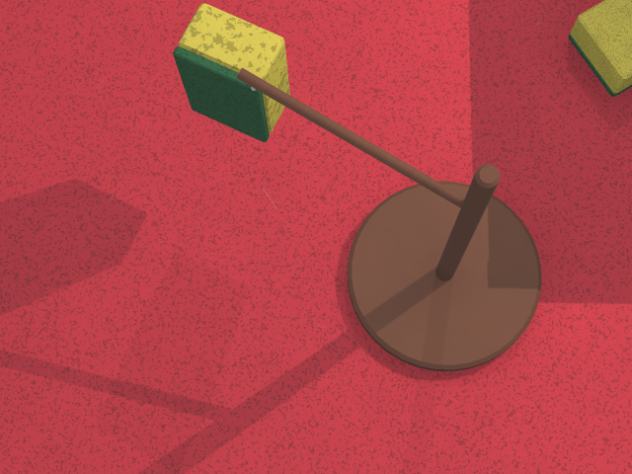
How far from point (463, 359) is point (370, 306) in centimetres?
7.5

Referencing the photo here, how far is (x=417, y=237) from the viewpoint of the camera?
775mm

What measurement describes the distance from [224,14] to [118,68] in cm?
23.0

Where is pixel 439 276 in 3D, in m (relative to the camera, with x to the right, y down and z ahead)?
(0.088, 0.028, 0.760)

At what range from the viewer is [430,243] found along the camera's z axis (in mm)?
774

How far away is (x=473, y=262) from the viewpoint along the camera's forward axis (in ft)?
2.52

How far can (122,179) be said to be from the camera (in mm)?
804

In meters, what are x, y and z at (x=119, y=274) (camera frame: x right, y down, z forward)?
(-0.144, 0.027, 0.785)

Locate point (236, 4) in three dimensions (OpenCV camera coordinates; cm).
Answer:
(-6.3, -18.3, 84.2)

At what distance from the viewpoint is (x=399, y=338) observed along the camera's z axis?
755 mm

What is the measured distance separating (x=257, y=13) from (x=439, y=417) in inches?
13.47

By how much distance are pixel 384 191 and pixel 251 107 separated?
190 millimetres

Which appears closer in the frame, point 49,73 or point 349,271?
point 349,271

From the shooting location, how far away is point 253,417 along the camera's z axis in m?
0.76

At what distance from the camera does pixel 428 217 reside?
30.66 inches

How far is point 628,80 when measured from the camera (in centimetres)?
79.3

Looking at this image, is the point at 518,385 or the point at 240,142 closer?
the point at 518,385

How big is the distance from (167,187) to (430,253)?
0.20m

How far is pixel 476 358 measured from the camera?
751 mm

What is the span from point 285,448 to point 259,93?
0.27 meters

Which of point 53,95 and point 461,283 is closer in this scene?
point 461,283
